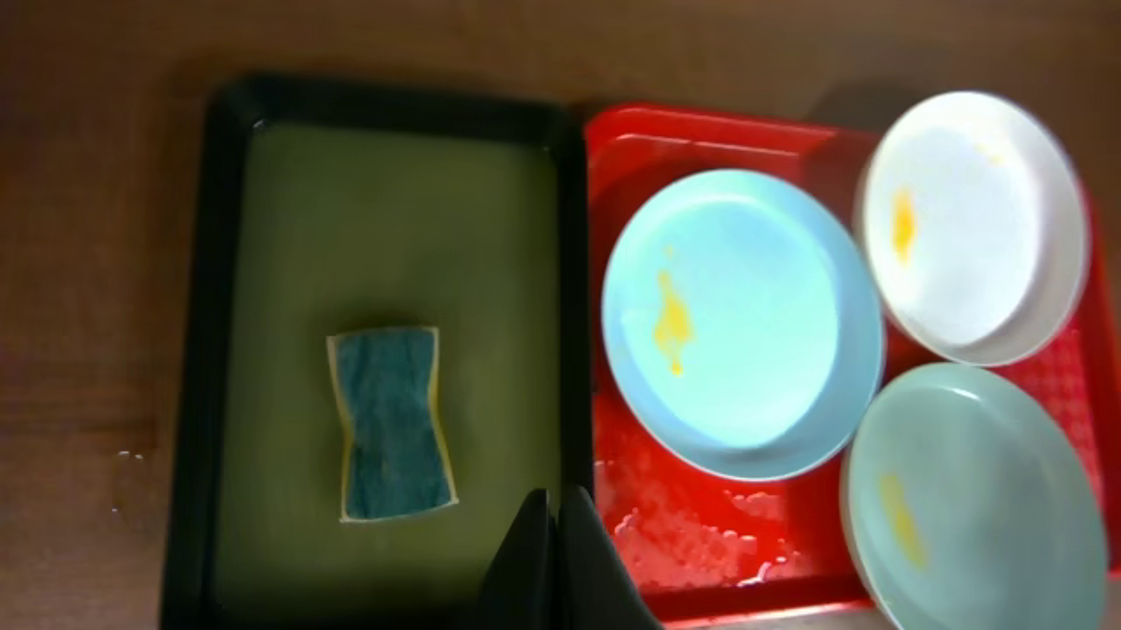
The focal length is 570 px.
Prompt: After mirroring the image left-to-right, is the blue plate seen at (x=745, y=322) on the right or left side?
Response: left

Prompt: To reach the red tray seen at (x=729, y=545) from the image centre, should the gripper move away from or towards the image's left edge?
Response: away from

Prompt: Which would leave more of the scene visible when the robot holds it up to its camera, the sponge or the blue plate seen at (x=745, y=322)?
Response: the sponge

